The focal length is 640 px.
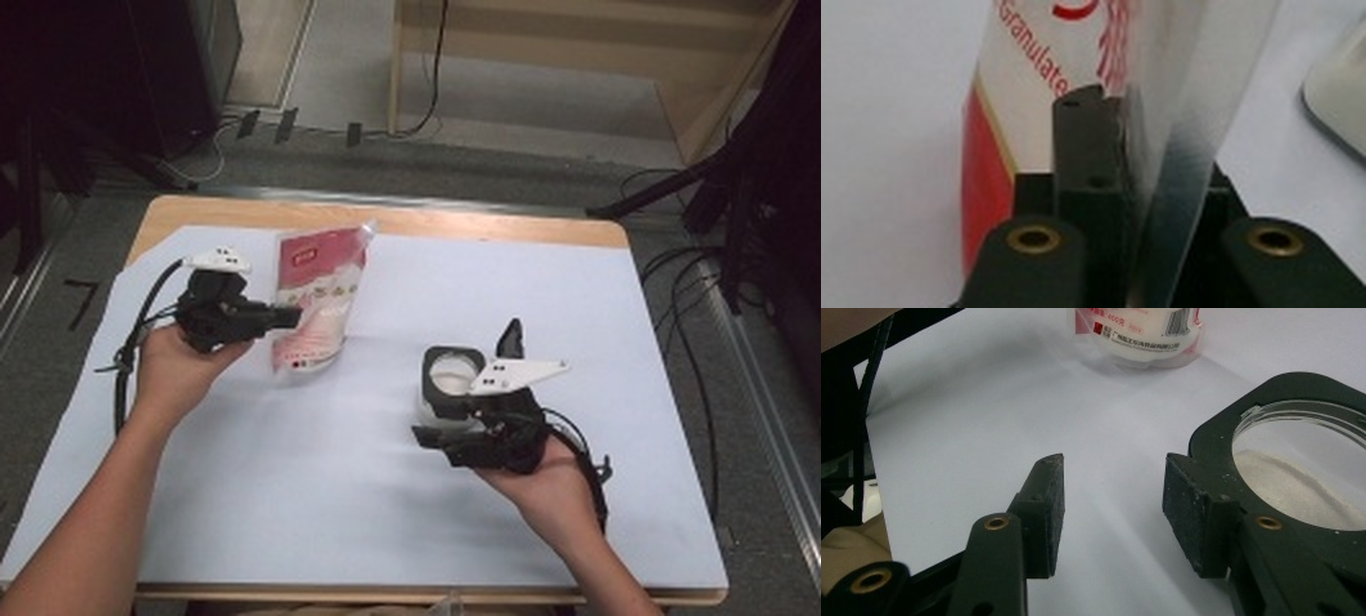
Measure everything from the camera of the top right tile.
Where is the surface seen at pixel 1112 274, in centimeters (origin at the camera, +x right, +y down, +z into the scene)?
(0.2, 1.6, 8.3)

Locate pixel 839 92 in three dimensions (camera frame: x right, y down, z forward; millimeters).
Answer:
(-87, -21, 211)

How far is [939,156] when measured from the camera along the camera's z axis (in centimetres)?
21.0

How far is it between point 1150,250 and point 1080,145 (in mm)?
20

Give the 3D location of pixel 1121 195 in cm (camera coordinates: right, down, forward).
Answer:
(0.3, 0.5, 8.2)

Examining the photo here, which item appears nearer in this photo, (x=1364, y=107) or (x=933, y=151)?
(x=933, y=151)

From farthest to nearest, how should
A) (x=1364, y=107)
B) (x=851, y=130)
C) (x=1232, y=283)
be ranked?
(x=1364, y=107) > (x=851, y=130) > (x=1232, y=283)

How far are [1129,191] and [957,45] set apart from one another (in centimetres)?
16.7

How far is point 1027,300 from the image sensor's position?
0.065 meters

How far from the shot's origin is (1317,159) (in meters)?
0.261

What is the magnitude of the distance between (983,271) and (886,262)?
0.422 feet

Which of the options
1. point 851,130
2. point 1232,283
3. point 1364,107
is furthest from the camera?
point 1364,107

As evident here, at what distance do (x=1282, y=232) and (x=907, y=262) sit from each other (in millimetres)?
137

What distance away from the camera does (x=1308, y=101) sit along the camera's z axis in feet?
0.869

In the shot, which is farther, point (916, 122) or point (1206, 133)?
point (916, 122)

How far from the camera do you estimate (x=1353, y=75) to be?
24.4 centimetres

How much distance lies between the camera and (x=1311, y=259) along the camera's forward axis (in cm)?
7.4

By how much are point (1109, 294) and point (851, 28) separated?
0.593 ft

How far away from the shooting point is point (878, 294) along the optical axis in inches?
7.12

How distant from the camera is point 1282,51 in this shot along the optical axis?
29.1cm

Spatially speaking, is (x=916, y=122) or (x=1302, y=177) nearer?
(x=916, y=122)

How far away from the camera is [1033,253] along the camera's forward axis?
7.3cm
